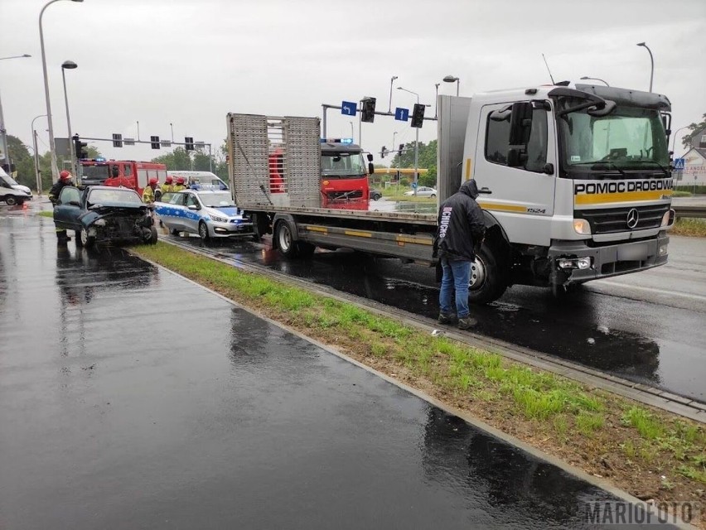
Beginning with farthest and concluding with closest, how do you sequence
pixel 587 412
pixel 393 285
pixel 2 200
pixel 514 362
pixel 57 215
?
1. pixel 2 200
2. pixel 57 215
3. pixel 393 285
4. pixel 514 362
5. pixel 587 412

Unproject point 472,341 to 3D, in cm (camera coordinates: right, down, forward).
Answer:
(135, 86, 618)

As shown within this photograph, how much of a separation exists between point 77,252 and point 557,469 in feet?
41.3

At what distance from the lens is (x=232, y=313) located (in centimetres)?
725

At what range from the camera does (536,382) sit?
4.68m

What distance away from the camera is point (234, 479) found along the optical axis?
10.9ft

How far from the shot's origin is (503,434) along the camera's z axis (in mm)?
3848

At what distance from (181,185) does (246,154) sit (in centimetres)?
1032

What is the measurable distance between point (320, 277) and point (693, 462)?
7.75m

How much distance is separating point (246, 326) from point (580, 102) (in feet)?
15.8

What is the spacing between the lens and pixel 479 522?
2.91 meters

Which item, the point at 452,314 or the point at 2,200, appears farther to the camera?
the point at 2,200

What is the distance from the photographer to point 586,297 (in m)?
8.29

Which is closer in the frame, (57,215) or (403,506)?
(403,506)

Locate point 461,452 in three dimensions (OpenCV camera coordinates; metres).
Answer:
(0.71, 1.24, 3.62)

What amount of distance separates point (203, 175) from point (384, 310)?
122ft

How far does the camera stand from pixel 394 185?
2197 inches

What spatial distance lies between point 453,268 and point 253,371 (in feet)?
9.23

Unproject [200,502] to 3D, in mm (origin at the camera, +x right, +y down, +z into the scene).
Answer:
(-859, 1335, 3086)

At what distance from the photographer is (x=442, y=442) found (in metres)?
3.75

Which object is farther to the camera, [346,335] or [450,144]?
[450,144]

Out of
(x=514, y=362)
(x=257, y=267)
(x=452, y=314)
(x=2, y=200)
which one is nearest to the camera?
(x=514, y=362)

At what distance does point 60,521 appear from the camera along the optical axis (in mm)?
2912
